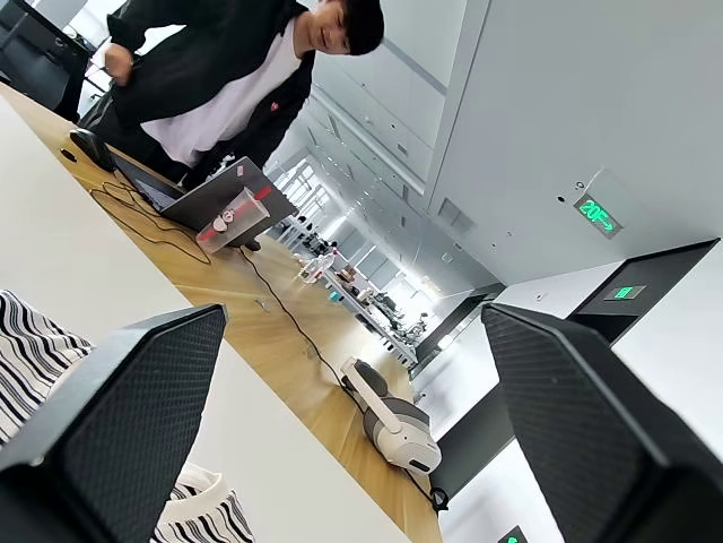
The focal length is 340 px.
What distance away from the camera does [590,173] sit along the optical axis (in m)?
2.317

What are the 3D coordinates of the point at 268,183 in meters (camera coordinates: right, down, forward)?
(-0.221, -0.264, 0.835)

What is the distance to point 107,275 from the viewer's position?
42.9 cm

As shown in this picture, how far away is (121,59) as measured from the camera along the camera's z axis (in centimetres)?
85.3

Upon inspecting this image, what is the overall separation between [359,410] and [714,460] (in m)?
0.757

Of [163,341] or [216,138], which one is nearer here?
[163,341]

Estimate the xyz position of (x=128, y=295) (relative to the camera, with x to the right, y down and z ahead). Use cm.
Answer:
(-28.7, 0.4, 42.8)

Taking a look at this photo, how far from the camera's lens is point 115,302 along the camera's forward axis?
1.313 ft

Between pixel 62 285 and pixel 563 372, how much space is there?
451 mm

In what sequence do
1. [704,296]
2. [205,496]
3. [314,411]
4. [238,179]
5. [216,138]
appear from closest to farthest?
[205,496], [314,411], [238,179], [216,138], [704,296]

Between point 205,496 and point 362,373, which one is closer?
point 205,496

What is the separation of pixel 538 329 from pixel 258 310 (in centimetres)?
73.9

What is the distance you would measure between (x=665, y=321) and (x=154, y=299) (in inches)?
88.76

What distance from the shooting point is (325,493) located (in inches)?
16.64

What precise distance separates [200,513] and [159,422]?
0.777ft

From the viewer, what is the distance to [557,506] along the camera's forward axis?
6.8cm

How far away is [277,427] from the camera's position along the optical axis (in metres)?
0.451

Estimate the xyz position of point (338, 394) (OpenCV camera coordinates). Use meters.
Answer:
(-0.045, 0.219, 0.739)

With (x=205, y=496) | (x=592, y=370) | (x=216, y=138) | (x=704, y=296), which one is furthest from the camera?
(x=704, y=296)

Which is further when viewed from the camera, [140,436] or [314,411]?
[314,411]

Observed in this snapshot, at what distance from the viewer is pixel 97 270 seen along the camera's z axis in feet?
1.382

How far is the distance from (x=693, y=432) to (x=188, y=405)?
3.77 inches

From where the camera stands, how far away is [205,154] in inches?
42.96
